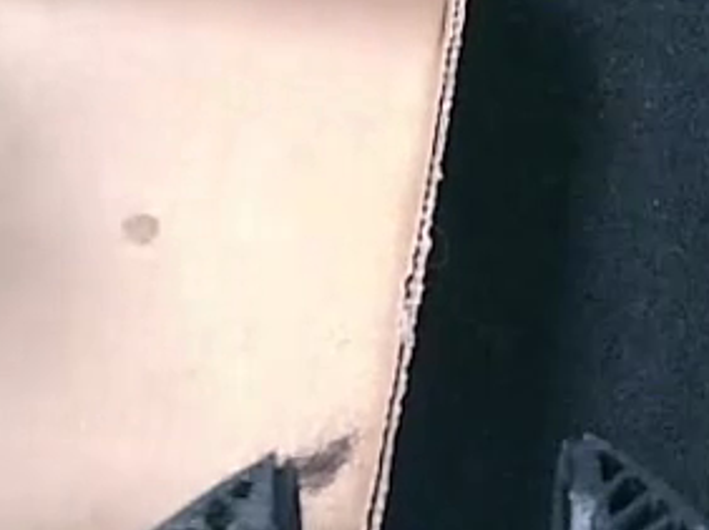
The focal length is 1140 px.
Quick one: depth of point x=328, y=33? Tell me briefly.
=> Along the camera's viewing axis, point x=328, y=33 is 22.9 centimetres out.
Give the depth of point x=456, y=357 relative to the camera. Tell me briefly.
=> The estimated depth of point x=456, y=357 from the camera is 20.2 centimetres.
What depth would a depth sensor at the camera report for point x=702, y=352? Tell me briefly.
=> In this image, the depth of point x=702, y=352 is roughly 20.1 centimetres.
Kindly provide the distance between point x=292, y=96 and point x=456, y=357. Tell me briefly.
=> The estimated distance from point x=456, y=357 to point x=292, y=96 is 6.1 centimetres.
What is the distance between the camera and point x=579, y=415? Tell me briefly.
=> The z-distance from the camera to point x=579, y=415 is 19.7 centimetres.
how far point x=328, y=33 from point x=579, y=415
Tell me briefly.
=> The vector from point x=328, y=33 to point x=579, y=415 has a length of 9.0 centimetres.
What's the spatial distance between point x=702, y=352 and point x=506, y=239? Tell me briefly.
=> Straight-line distance, point x=702, y=352 to point x=506, y=239: 4.1 centimetres.
